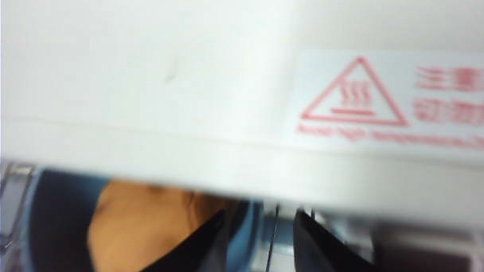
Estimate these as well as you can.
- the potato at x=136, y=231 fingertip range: 6 centimeters
